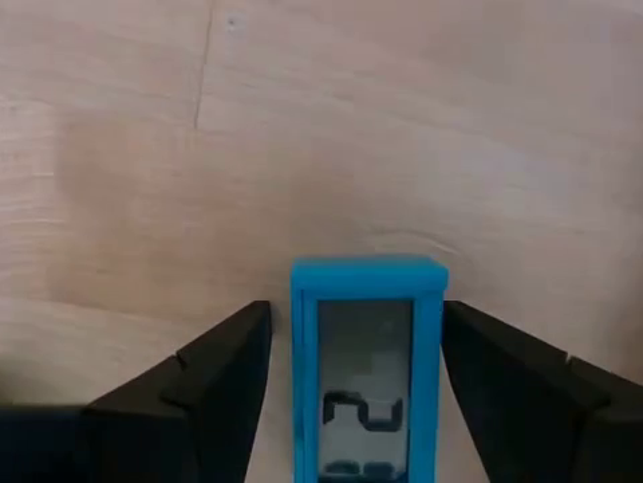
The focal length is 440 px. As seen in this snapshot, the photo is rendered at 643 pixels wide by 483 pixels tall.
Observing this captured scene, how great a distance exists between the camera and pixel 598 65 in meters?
0.110

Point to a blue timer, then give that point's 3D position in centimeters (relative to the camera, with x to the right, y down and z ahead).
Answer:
(367, 369), at (1.0, 2.9, 9.9)

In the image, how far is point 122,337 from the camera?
10.7 centimetres

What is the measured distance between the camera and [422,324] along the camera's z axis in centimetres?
9.7

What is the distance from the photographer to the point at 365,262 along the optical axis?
0.105 meters

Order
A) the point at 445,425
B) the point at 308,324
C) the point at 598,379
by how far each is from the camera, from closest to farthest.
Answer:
the point at 598,379 < the point at 308,324 < the point at 445,425

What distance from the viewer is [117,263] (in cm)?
10.4

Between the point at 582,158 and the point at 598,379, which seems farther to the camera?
the point at 582,158

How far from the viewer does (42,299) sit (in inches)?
4.07

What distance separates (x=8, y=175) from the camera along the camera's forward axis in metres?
0.099

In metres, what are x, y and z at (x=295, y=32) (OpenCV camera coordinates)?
(-0.006, -0.049, 0.102)

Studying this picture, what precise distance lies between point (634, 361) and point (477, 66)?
0.092 m

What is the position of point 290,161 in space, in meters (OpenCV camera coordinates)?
(-0.008, -0.019, 0.105)

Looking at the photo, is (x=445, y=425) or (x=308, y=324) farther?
(x=445, y=425)

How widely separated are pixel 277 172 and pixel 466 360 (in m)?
0.060

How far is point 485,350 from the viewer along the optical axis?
0.273 ft

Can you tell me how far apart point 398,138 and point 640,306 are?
8.2 cm

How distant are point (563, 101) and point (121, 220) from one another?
0.113 metres
